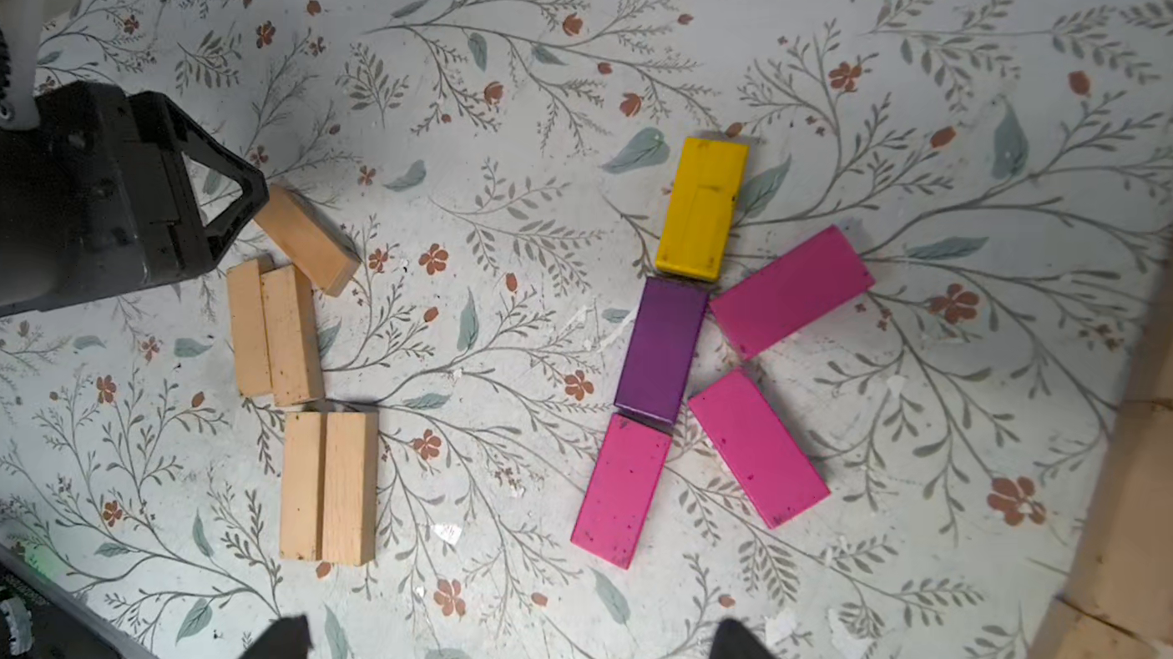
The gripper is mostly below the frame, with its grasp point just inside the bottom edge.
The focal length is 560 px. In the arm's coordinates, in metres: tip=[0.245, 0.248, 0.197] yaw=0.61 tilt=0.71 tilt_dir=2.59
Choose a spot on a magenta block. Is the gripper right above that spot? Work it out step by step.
Magenta block: at (622, 491)
Where the gripper would land: (635, 520)
Gap right in the picture: about -0.005 m
Gap up in the picture: about 0.012 m
Picture right, in the arm's axes = (cos(yaw), sin(yaw)) = (cos(0.61), sin(0.61)) = (0.820, 0.573)
Picture up, in the arm's axes = (-sin(yaw), cos(yaw)) = (-0.573, 0.820)
Move = gap right * picture right + gap up * picture up = -0.005 * (0.820, 0.573) + 0.012 * (-0.573, 0.820) = (-0.011, 0.007) m
Target = tip + move = (0.245, 0.248) + (-0.011, 0.007) = (0.234, 0.255) m
Length of the move = sqrt((-0.011)^2 + 0.007^2) = 0.013 m
Lined up (within 0.02 m)? 0.013 < 0.02, so yes
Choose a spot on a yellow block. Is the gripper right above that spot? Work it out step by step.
Yellow block: at (700, 208)
Where the gripper would land: (635, 520)
Gap right in the picture: about 0.035 m
Gap up in the picture: about 0.133 m
Picture right, in the arm's axes = (cos(yaw), sin(yaw)) = (cos(0.61), sin(0.61)) = (0.820, 0.573)
Picture up, in the arm's axes = (-sin(yaw), cos(yaw)) = (-0.573, 0.820)
Move = gap right * picture right + gap up * picture up = 0.035 * (0.820, 0.573) + 0.133 * (-0.573, 0.820) = (-0.048, 0.129) m
Target = tip + move = (0.245, 0.248) + (-0.048, 0.129) = (0.197, 0.377) m
Length of the move = sqrt((-0.048)^2 + 0.129^2) = 0.138 m
Lined up (within 0.02 m)? 0.138 >= 0.02, so no
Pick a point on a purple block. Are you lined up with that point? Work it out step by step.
Purple block: at (660, 347)
Where the gripper would land: (635, 520)
Gap right in the picture: about 0.014 m
Gap up in the picture: about 0.073 m
Picture right, in the arm's axes = (cos(yaw), sin(yaw)) = (cos(0.61), sin(0.61)) = (0.820, 0.573)
Picture up, in the arm's axes = (-sin(yaw), cos(yaw)) = (-0.573, 0.820)
Move = gap right * picture right + gap up * picture up = 0.014 * (0.820, 0.573) + 0.073 * (-0.573, 0.820) = (-0.030, 0.068) m
Target = tip + move = (0.245, 0.248) + (-0.030, 0.068) = (0.215, 0.316) m
Length of the move = sqrt((-0.030)^2 + 0.068^2) = 0.074 m
Lined up (within 0.02 m)? 0.074 >= 0.02, so no
